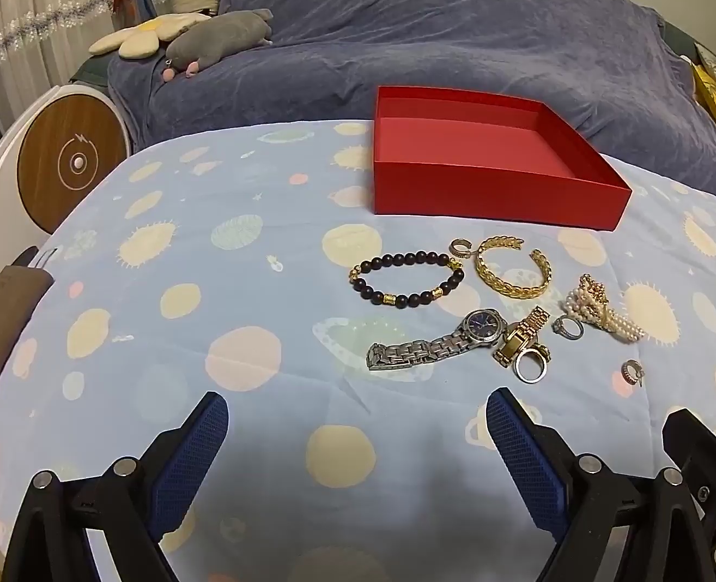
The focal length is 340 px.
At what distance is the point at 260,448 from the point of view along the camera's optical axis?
0.511 feet

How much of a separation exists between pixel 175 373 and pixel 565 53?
141.5 cm

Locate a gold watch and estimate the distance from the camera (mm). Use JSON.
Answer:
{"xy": [521, 335], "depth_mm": 181}

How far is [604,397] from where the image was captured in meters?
0.159

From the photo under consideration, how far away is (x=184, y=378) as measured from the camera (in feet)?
0.602

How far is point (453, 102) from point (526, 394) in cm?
39.7

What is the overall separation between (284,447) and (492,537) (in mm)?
114

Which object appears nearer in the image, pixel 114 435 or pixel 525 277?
pixel 114 435

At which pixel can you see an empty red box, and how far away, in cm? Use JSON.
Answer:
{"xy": [486, 192], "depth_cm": 25.1}

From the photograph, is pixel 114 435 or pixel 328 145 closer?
pixel 114 435

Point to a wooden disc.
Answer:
[73, 160]

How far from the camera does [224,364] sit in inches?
7.50

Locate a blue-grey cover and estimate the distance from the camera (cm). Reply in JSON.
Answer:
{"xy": [439, 35], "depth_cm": 89.9}

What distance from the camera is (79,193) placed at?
2.383 ft

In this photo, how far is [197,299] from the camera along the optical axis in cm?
22.6

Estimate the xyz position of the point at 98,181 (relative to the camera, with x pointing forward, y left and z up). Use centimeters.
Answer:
(79.5, 82.1, 35.5)

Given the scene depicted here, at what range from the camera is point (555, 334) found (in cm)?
19.3

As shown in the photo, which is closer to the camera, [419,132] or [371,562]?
[371,562]

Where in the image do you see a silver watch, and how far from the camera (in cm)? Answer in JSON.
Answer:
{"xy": [436, 346], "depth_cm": 18.9}

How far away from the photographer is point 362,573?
0.369 ft

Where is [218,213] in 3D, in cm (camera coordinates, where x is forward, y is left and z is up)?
(29.6, 13.3, 7.4)

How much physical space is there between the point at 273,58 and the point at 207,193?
0.771 m

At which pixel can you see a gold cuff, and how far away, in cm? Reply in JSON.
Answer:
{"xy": [511, 271], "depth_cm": 23.0}
